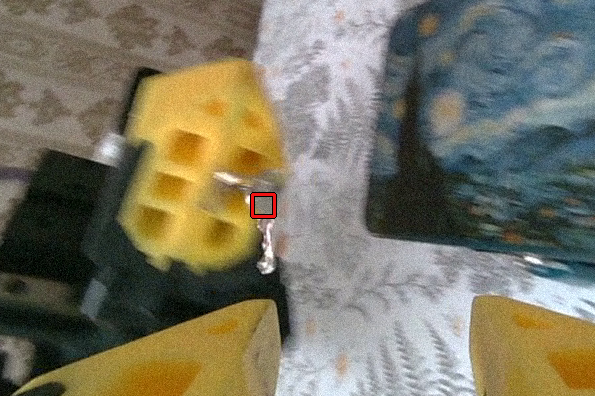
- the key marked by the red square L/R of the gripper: left
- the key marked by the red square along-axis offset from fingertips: 6.7cm
